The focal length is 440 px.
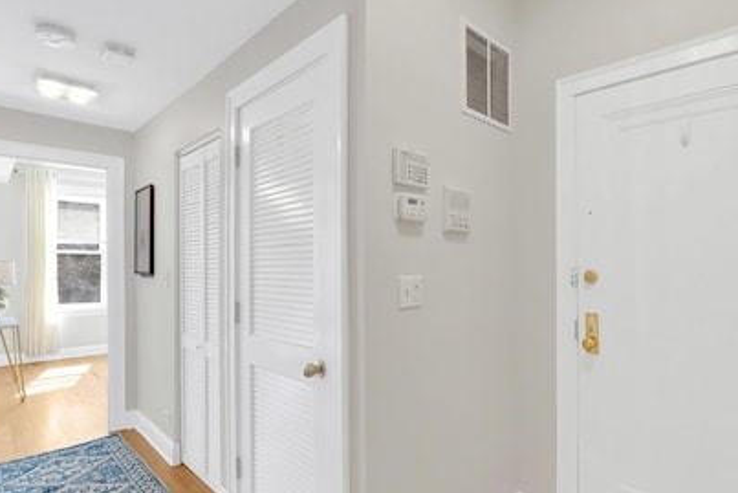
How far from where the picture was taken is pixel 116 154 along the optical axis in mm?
3578

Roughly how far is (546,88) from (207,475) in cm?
266

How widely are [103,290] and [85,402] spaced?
268 centimetres

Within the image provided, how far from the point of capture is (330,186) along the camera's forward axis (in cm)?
156

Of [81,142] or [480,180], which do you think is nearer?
[480,180]

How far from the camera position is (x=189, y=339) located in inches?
111

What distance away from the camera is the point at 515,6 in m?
2.02

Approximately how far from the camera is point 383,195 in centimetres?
147

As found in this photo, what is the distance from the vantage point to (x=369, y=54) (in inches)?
57.5

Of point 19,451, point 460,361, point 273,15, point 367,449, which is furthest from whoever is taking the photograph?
point 19,451

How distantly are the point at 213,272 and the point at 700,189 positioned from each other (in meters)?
2.32

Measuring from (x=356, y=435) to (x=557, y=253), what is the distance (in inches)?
43.4

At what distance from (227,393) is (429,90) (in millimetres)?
1592

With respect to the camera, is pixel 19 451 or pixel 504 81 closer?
pixel 504 81

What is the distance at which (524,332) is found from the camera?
6.32ft

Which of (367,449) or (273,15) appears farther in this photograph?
(273,15)

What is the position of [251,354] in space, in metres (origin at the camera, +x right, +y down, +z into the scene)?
(-0.48, 0.47, 2.00)

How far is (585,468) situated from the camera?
1671 mm

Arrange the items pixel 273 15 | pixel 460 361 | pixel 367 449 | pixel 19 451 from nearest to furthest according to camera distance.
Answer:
pixel 367 449 < pixel 460 361 < pixel 273 15 < pixel 19 451

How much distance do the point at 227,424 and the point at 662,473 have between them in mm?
1850

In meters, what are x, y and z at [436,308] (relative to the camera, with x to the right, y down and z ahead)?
(0.27, 0.24, 1.62)

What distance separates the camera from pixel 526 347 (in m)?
1.92

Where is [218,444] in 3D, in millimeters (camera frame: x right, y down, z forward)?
(-748, 1045, 2431)
